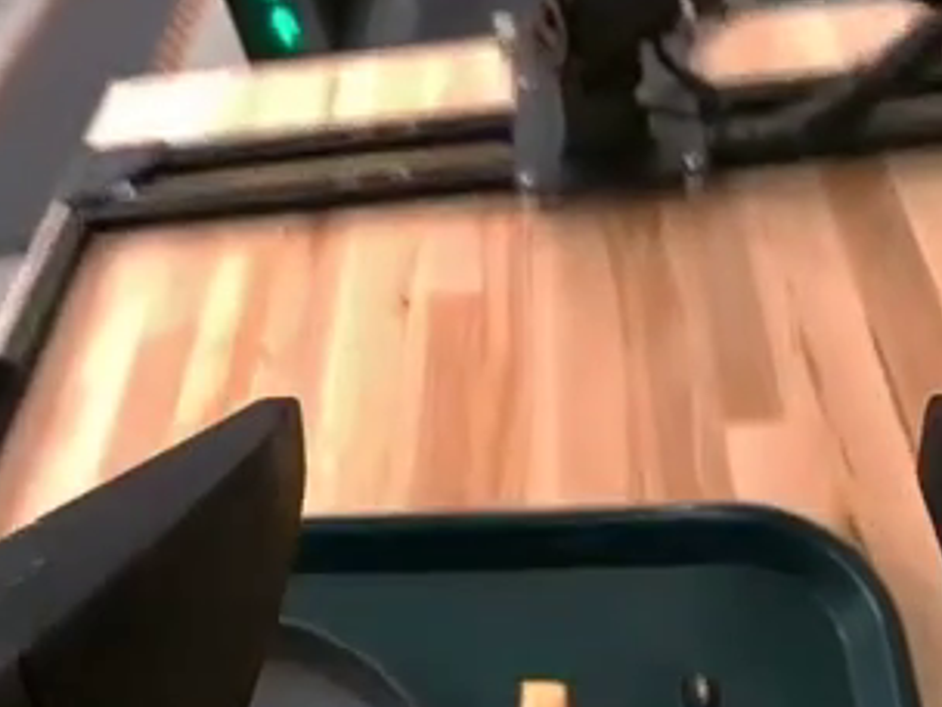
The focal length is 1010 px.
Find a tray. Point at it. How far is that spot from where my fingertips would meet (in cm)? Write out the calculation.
Where the fingertips would meet: pixel (626, 448), depth ≈ 11.0 cm
Tray: pixel (611, 603), depth ≈ 46.2 cm
Forward = object depth - fingertip depth = 46.2 - 11.0 = 35.2 cm
Right of the fingertips ≈ 2.6 cm
Down from the fingertips ≈ 13.3 cm
Total distance = sqrt(forward^2 + right^2 + down^2) = sqrt(35.2^2 + 2.6^2 + 13.3^2) = 37.7 cm
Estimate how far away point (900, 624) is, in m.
0.419
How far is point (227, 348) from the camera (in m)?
0.604
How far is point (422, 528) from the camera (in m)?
0.481
